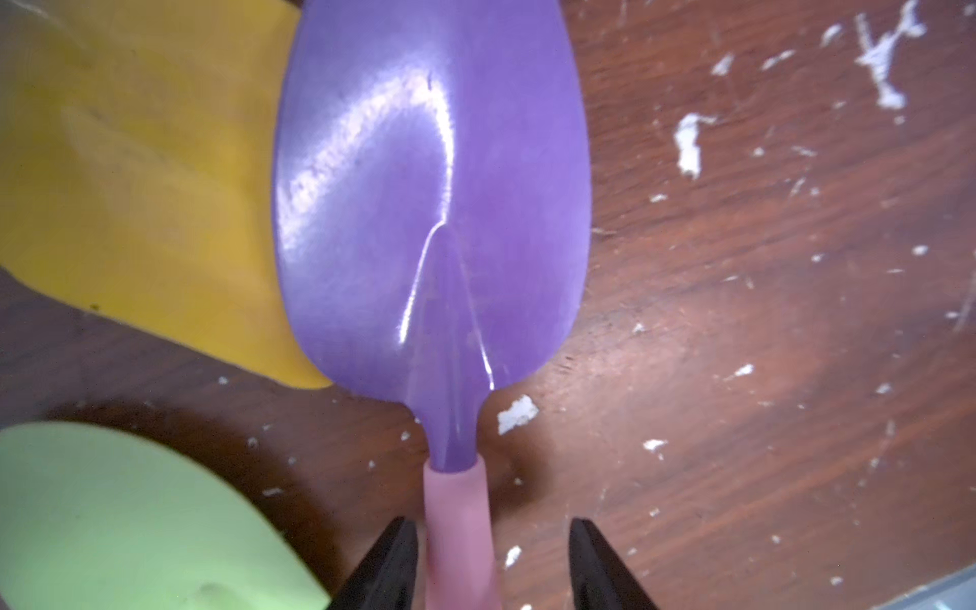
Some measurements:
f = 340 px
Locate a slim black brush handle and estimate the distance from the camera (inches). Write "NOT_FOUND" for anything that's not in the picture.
NOT_FOUND
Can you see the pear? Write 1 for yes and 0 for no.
0
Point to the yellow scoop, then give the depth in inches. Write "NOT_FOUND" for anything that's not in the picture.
(143,184), 2.9 in
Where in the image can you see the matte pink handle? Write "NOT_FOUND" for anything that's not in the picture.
(456,527)
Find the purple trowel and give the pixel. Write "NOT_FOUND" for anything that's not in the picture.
(433,212)
